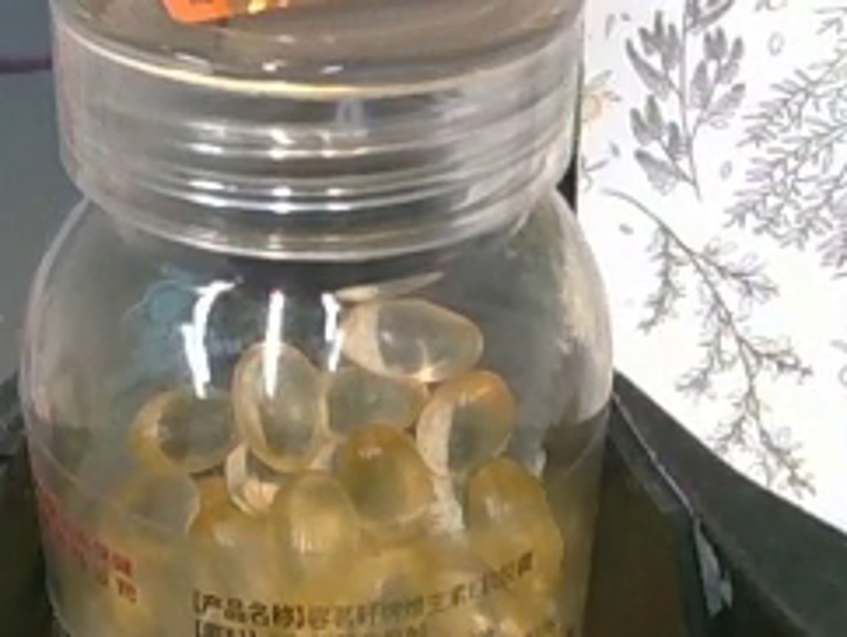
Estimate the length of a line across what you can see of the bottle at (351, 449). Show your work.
Real size ~ 4.6 cm
Opposite edges: (33, 449), (600, 449)
Size in the image = 600 - 33 = 567 px
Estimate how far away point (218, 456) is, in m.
0.099
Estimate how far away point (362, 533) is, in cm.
10.0
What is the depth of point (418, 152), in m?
0.091
